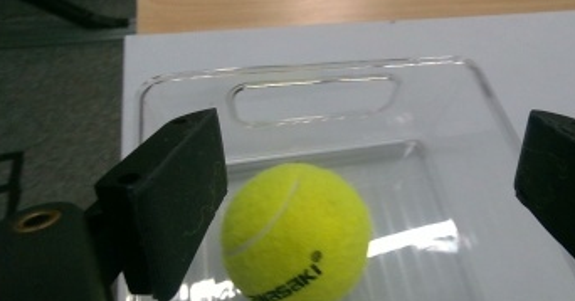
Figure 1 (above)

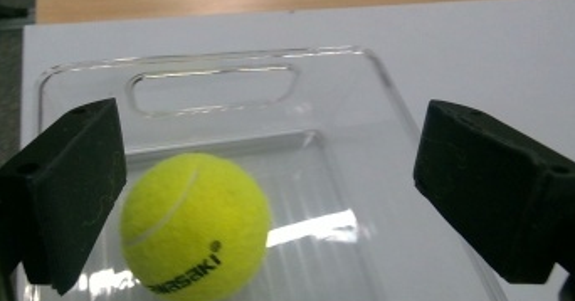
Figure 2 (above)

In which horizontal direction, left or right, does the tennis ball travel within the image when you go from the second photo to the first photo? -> Right
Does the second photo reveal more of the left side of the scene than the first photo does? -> No
